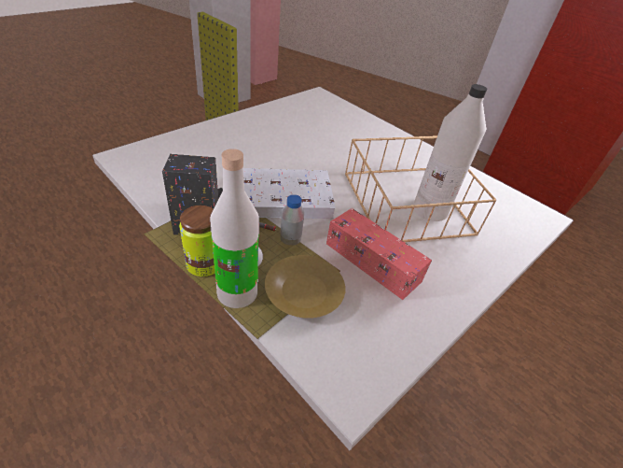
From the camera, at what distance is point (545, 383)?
149.6 cm

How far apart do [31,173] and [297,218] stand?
1946mm

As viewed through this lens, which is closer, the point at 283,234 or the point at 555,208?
the point at 283,234

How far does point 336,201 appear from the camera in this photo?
0.997 meters

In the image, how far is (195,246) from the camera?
2.330ft

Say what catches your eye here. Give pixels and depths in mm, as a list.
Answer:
- box [189,184]: 759 mm
- bottle [452,155]: 859 mm

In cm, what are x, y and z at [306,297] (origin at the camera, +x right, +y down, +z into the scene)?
(-1.0, 12.1, 75.9)

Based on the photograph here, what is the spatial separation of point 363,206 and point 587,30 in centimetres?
165.7

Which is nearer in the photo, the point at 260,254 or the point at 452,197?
the point at 260,254

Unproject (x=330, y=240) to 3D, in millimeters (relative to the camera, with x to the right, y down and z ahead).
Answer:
(40, 14, 863)

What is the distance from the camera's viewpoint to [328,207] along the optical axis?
0.920 metres

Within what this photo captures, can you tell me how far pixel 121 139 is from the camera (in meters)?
2.395

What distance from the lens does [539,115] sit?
214.5cm

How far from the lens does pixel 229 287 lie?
0.688 m

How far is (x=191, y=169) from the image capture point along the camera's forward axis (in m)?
0.751

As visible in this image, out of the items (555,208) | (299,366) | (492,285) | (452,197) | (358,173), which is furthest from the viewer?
(555,208)

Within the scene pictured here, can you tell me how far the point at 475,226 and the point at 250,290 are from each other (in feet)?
1.914

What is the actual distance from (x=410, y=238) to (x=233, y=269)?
44.7cm
